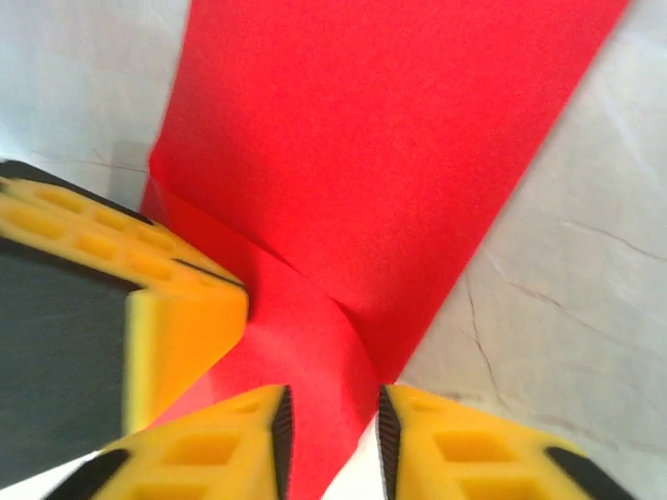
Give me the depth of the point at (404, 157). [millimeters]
93
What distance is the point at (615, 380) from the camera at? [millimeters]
83
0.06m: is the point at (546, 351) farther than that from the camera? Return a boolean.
True
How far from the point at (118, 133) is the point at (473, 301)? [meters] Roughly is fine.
0.12
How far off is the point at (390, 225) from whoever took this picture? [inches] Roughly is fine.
4
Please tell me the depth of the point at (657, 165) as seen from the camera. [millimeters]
74
